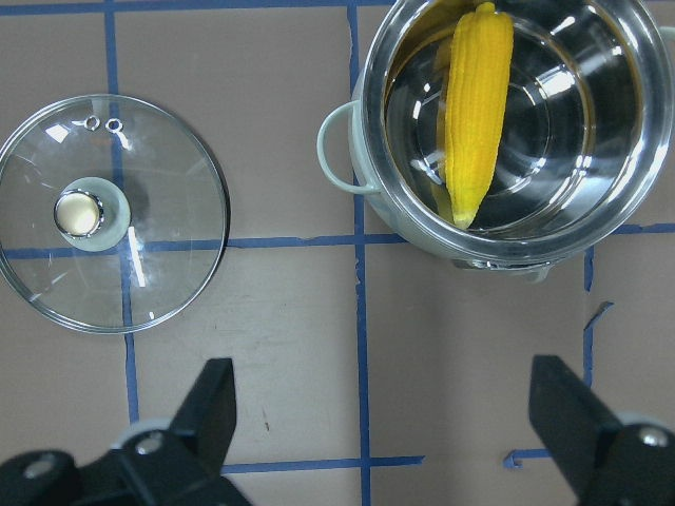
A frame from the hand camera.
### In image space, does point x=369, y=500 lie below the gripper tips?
Yes.

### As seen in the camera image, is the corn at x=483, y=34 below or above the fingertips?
In the camera image, the corn at x=483, y=34 is above the fingertips.

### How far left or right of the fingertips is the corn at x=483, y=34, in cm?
Seen from the wrist camera, the corn at x=483, y=34 is offset from the fingertips by 9 cm to the right.

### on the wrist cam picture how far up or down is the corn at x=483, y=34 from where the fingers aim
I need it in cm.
The end-effector-frame vertical offset from the gripper line to the corn at x=483, y=34 comes out to 16 cm up.

